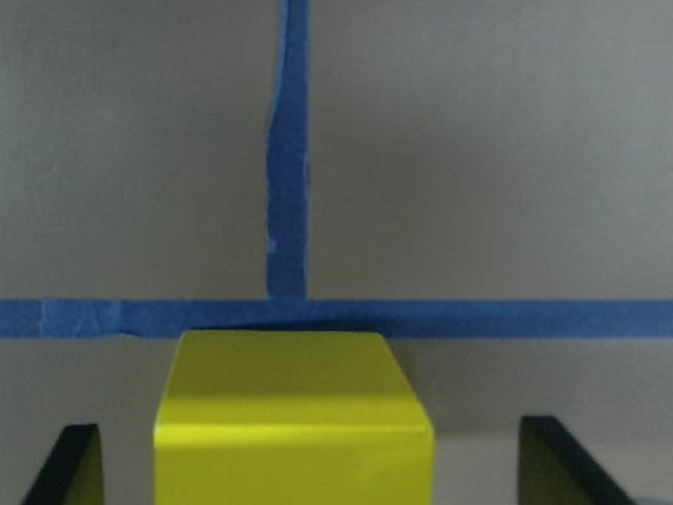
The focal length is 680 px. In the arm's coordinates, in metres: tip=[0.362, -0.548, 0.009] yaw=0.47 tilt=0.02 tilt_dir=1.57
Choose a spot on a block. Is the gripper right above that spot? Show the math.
Block: pixel (295, 437)
Spot straight below the gripper: (305, 435)
Offset right in the picture ≈ -0.004 m
Offset up in the picture ≈ 0.018 m
Picture right, in the arm's axes = (cos(yaw), sin(yaw)) = (cos(0.47), sin(0.47)) = (0.892, 0.453)
Picture up, in the arm's axes = (-sin(yaw), cos(yaw)) = (-0.453, 0.892)
Move = offset right × picture right + offset up × picture up = -0.004 × (0.892, 0.453) + 0.018 × (-0.453, 0.892) = (-0.012, 0.014) m
Target = tip + move = (0.362, -0.548) + (-0.012, 0.014) = (0.350, -0.534) m
Length of the move = √((-0.012)² + 0.014²) = 0.018 m
Lined up (within 0.02 m)? 0.018 < 0.02, so yes
